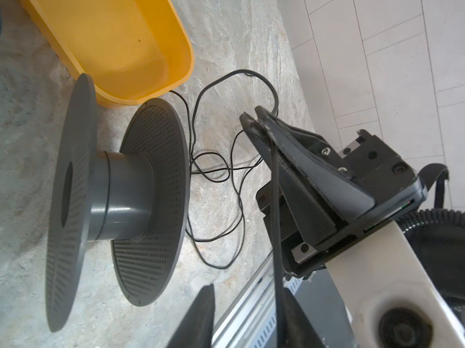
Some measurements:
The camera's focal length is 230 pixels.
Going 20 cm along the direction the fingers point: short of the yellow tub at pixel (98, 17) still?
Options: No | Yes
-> Yes
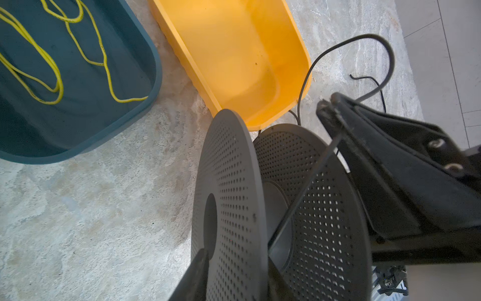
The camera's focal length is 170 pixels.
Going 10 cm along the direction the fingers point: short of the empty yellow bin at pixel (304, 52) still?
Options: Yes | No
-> Yes
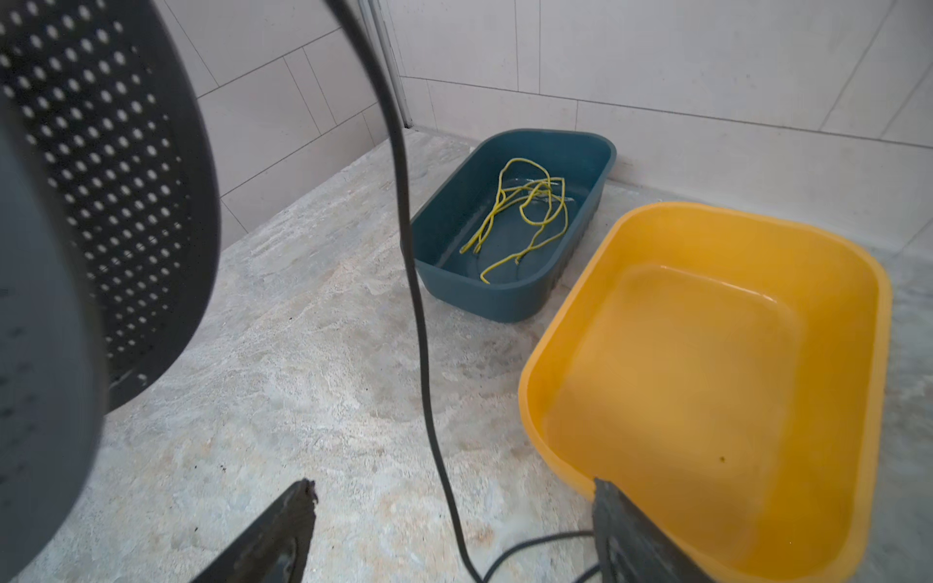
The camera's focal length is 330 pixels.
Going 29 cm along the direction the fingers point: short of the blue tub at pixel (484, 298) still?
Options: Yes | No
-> No
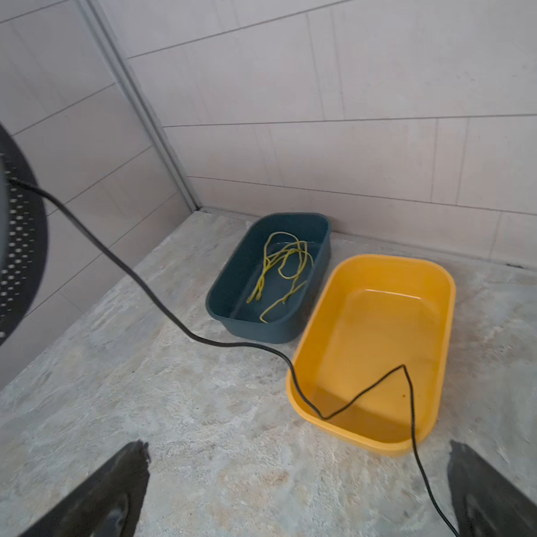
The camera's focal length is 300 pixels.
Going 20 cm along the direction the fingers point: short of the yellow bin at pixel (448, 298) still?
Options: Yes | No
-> Yes
